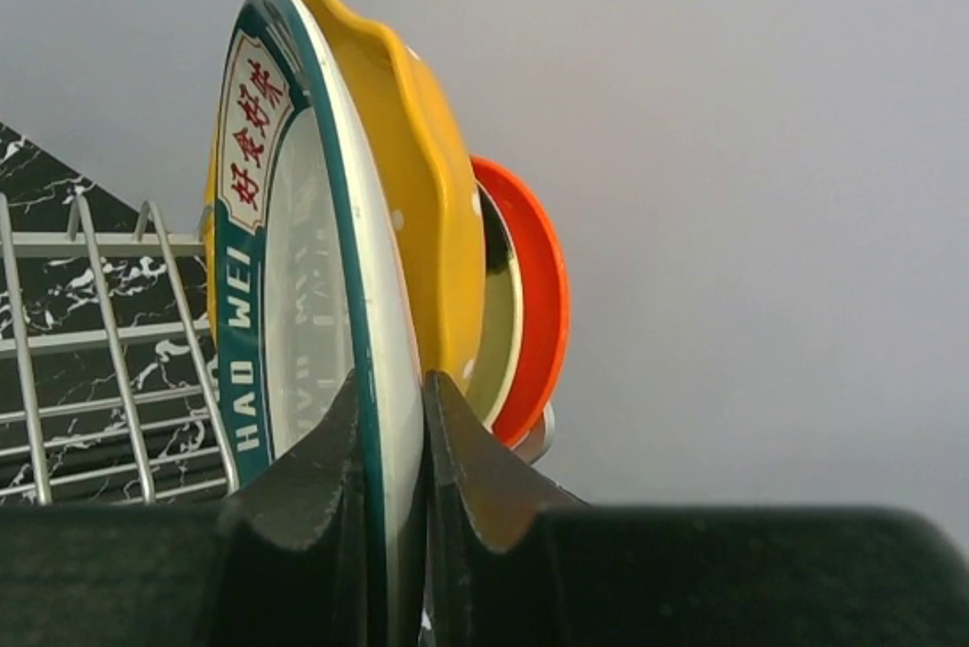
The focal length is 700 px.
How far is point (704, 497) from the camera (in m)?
0.559
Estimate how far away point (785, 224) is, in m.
0.404
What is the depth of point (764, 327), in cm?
44.9
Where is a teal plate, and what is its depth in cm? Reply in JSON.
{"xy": [309, 307], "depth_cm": 22.0}
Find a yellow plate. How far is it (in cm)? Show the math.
Position in the image: (420, 151)
Opposite edges: (366, 20), (476, 355)
Span in the image = √((476 − 366)² + (355 − 20)²) = 353 px
Physical span ≈ 10.7 cm
Depth = focal length × physical span / span in the image = 700 × 10.7 / 353 = 21.2 cm
